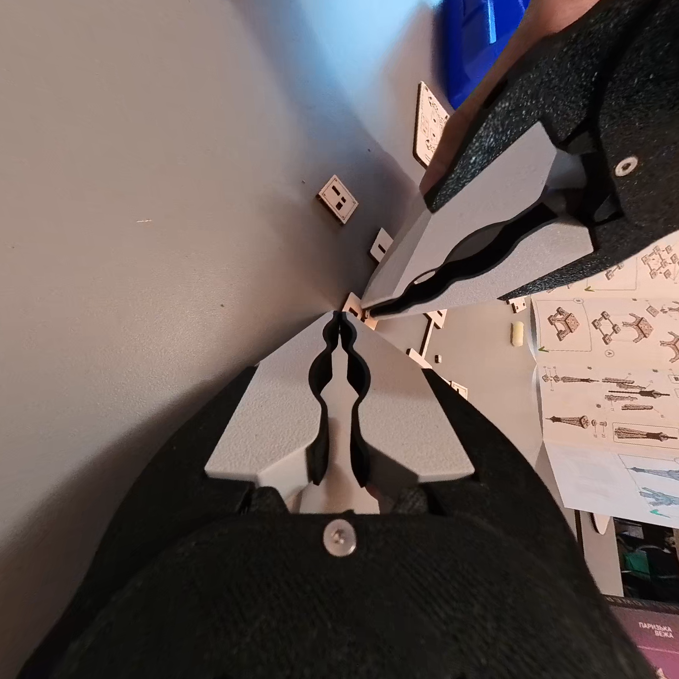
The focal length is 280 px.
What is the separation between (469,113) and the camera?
0.369ft

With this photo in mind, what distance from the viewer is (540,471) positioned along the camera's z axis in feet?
0.961

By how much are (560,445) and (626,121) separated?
1.022 feet

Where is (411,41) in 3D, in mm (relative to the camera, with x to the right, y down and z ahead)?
(67, -278, 266)

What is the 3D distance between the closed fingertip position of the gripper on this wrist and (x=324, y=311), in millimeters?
8

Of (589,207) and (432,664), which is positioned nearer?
(432,664)

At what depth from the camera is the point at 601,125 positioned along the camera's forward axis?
3.48 inches

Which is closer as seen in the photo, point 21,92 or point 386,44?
point 21,92

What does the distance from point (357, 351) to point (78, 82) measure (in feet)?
0.452

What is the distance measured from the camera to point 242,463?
0.065m

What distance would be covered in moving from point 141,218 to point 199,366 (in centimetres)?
5.9

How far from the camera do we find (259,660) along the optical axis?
0.124 ft

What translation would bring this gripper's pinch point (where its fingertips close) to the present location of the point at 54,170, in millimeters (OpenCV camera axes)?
(-94, -41, -59)

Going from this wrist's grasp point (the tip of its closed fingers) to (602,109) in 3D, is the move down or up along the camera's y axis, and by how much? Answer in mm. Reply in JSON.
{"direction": "up", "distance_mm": 55}

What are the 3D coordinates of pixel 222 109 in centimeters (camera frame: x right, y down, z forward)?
(-5.5, -10.9, 13.5)

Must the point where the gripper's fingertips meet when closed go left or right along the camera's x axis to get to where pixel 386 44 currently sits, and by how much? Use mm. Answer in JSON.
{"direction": "right", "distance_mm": 39}

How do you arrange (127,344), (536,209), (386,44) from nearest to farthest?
(127,344) → (536,209) → (386,44)

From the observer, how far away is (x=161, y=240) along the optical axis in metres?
0.110

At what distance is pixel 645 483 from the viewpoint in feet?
0.806

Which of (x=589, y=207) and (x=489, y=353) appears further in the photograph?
(x=489, y=353)

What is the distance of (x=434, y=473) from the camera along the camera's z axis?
0.064 meters

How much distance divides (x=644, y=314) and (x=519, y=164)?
351 mm

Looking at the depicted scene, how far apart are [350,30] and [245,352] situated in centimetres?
25.3

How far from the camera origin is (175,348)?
107mm

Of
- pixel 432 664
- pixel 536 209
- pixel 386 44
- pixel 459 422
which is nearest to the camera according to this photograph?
pixel 432 664

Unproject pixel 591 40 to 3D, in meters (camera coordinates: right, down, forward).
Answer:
(0.070, -0.082, 0.079)

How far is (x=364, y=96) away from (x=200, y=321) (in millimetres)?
206
